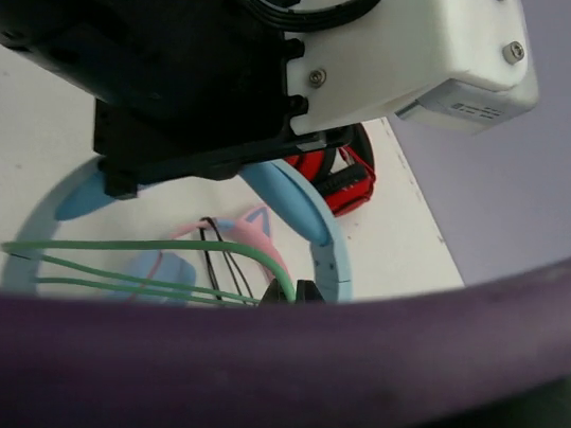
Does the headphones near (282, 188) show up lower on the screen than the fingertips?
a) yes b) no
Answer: b
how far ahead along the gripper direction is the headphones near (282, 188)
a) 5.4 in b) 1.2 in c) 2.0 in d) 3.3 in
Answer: d
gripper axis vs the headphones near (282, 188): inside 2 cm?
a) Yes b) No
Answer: b
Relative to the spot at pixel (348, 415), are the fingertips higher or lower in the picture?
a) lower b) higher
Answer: b
